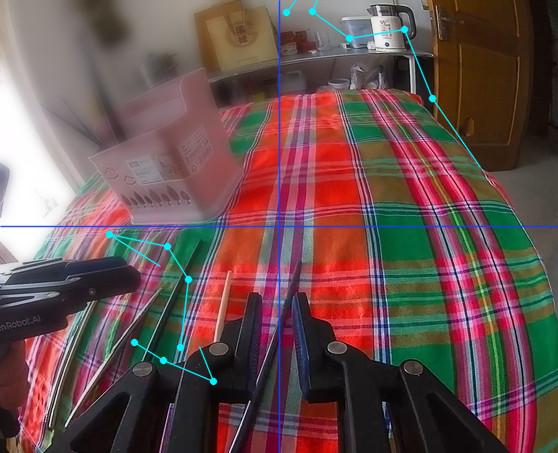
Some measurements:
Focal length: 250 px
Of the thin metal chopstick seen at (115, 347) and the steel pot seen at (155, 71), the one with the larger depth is the steel pot.
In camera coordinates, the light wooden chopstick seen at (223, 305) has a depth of 6.7in.
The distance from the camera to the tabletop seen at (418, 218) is 7.4in.
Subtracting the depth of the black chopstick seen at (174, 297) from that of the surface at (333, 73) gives 43.2in.
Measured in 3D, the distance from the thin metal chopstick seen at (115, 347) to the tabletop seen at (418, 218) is 11.1in.
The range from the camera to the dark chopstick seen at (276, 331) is 6.0in.
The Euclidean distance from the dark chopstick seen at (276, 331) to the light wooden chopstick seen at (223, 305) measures 1.8in.
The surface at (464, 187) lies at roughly 7.6in from the camera.
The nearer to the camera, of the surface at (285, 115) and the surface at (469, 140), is the surface at (285, 115).
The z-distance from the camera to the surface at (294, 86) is 50.2in.
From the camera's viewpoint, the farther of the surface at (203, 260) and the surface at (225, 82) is the surface at (225, 82).
